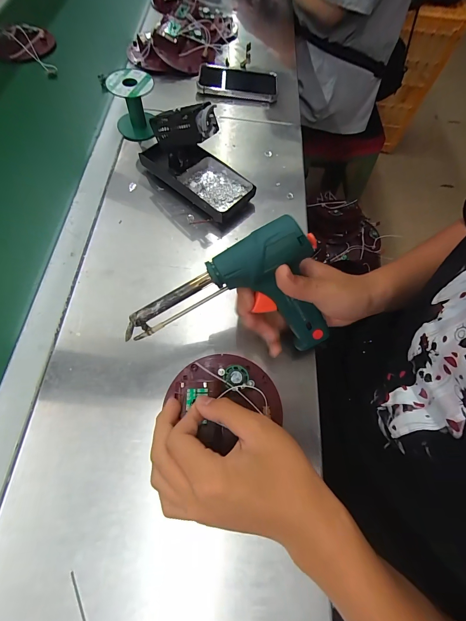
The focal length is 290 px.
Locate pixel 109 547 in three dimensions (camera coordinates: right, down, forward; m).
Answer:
(-0.108, 0.207, 0.250)

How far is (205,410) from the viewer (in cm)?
25.1

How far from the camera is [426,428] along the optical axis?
0.224 m

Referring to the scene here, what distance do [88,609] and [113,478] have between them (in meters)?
0.093

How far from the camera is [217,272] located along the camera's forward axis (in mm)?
249

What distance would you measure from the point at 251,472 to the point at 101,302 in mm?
253

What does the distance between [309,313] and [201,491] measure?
0.183 metres

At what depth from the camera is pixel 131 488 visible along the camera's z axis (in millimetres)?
268

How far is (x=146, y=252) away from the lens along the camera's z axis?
379 millimetres

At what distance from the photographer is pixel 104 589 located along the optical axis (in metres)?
0.239

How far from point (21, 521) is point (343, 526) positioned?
0.887 ft

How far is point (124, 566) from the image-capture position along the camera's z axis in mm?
246

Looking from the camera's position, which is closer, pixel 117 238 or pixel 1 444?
pixel 1 444

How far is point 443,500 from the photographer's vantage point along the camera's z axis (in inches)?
8.55

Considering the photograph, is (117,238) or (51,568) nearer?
(51,568)

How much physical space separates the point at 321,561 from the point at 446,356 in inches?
6.79

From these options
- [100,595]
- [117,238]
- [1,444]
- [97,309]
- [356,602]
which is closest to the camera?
[356,602]

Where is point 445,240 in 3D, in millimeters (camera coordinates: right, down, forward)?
(264, -87, 355)

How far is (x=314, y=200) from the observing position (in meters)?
1.602

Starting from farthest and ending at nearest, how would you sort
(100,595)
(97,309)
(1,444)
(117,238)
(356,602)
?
(117,238), (97,309), (1,444), (100,595), (356,602)

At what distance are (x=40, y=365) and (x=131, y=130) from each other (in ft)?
1.311

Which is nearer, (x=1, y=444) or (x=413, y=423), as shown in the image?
(x=413, y=423)

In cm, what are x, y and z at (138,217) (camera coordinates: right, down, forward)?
(-13.4, -13.1, 40.6)
